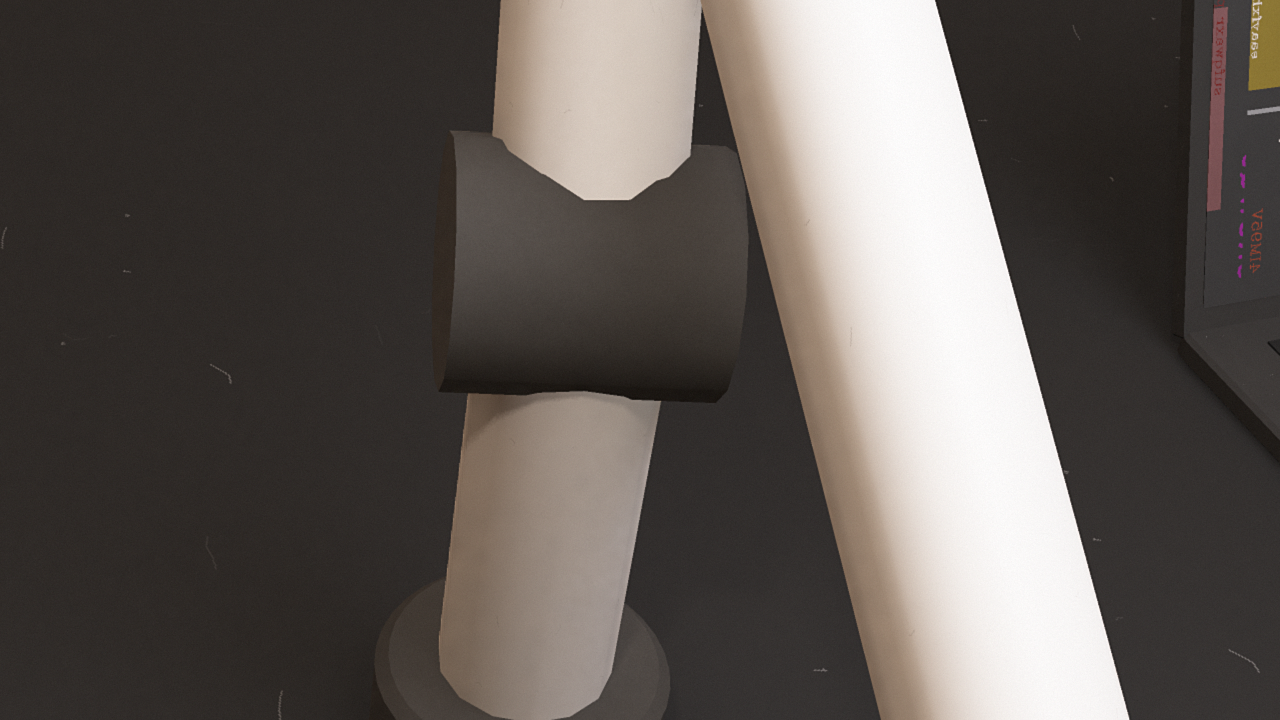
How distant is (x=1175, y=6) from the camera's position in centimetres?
120.7

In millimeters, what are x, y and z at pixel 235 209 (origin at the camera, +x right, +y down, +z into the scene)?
(-162, -60, 955)

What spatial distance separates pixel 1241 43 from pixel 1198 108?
3.1 centimetres

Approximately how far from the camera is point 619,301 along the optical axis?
60.8cm

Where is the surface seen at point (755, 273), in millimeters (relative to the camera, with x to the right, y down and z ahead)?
(47, -35, 970)

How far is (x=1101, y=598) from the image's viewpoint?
84.1 centimetres

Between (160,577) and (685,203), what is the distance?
10.45 inches

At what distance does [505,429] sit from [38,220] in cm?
35.4

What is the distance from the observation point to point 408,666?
72.0 cm

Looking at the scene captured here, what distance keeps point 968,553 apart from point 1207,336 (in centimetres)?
47.3

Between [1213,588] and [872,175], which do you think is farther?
[1213,588]

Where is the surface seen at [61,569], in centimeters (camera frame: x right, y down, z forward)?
(-19.0, 6.9, 78.2)

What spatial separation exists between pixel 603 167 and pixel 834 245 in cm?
9.7

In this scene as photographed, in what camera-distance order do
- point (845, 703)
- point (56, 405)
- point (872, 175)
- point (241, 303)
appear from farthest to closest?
point (241, 303)
point (56, 405)
point (845, 703)
point (872, 175)

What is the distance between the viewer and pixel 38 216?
93.3cm

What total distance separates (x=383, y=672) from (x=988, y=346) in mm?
265

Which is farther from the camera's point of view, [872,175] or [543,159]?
[543,159]

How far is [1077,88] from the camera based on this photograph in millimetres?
1127

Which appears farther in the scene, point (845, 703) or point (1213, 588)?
point (1213, 588)

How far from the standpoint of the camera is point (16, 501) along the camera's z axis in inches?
31.66

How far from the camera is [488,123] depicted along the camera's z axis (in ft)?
3.384

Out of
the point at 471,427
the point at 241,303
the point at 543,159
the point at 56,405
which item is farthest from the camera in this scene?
the point at 241,303

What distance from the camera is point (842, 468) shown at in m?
0.531
